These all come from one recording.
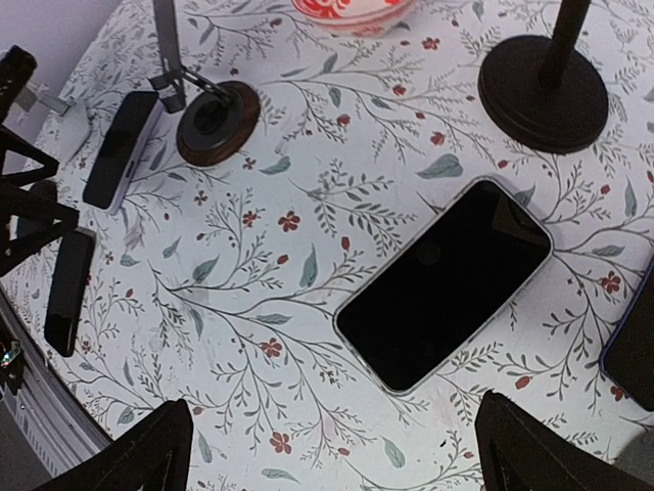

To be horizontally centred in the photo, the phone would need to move left.
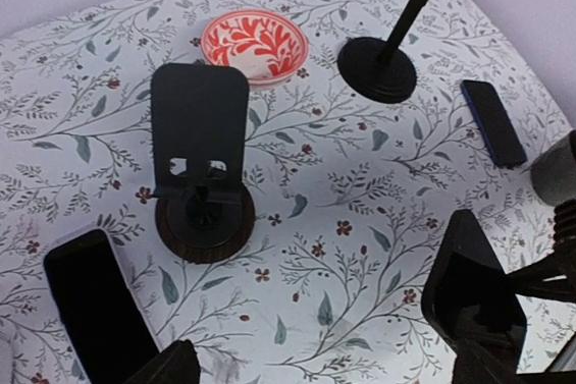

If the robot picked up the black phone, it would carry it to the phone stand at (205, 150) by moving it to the right in the frame.
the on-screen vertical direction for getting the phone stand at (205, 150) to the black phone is down
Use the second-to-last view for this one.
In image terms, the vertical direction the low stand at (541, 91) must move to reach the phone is down.
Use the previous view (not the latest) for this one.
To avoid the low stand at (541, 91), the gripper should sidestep left.
